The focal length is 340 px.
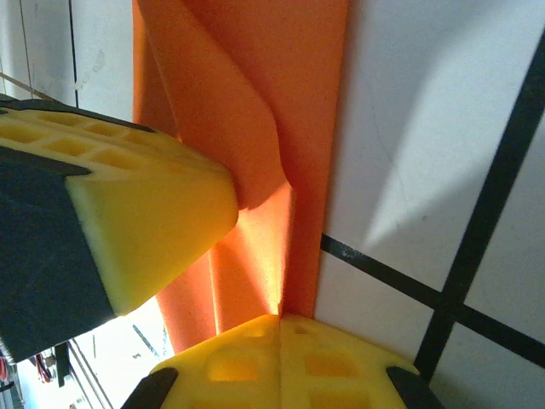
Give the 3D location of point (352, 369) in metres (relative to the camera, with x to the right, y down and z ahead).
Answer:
(0.016, 0.033, 0.067)

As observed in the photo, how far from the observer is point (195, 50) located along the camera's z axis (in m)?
0.093

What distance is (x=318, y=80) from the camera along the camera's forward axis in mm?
72

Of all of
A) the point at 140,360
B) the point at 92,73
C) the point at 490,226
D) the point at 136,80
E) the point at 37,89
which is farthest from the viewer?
the point at 37,89

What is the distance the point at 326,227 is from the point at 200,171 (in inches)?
1.36

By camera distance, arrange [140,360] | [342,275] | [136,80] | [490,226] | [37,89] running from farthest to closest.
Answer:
[37,89] → [140,360] → [136,80] → [342,275] → [490,226]

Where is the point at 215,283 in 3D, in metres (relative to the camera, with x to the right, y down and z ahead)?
(-0.019, 0.024, 0.110)

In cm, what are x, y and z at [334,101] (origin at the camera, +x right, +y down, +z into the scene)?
(1.3, -2.2, 7.1)

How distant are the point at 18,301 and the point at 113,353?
0.544 ft

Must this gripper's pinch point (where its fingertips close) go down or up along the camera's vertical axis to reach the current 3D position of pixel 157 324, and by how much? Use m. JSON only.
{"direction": "down", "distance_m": 0.020}

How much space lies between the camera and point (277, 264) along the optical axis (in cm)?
8.8

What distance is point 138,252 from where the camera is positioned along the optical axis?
0.245 feet

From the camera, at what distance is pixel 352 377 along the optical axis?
0.219 feet

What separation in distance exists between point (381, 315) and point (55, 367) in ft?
1.213

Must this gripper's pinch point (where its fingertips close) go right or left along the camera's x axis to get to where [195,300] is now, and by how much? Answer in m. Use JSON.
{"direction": "left", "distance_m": 0.031}

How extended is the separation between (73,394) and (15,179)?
14.04 inches

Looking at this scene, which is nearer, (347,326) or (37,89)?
(347,326)

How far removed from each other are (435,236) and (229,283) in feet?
0.210

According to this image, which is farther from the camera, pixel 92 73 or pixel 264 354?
pixel 92 73

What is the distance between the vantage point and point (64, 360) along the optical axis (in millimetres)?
321

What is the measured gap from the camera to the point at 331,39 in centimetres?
6.8

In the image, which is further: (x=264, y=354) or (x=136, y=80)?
(x=136, y=80)

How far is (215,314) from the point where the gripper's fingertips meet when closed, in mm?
31

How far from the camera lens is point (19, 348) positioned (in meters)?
0.079

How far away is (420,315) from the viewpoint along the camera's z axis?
66 millimetres

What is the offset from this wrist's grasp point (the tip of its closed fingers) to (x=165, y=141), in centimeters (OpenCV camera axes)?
(-3.5, -5.5, 1.0)

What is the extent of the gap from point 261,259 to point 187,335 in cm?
6.0
